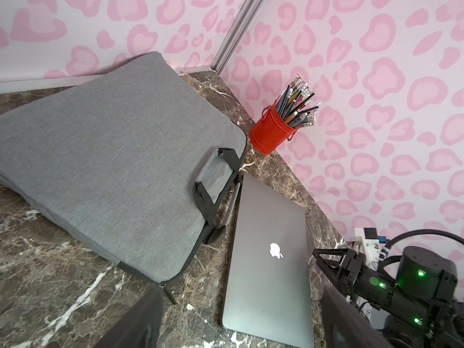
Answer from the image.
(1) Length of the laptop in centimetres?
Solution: 29.7
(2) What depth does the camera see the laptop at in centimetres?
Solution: 38.3
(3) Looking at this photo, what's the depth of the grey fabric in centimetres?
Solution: 32.2
